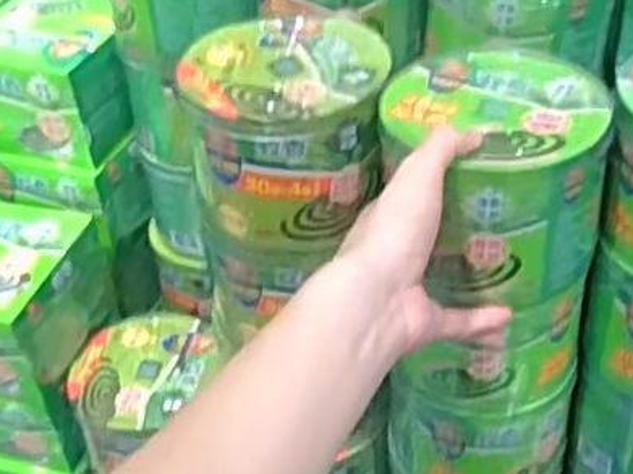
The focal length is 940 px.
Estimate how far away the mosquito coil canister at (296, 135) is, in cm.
61.7
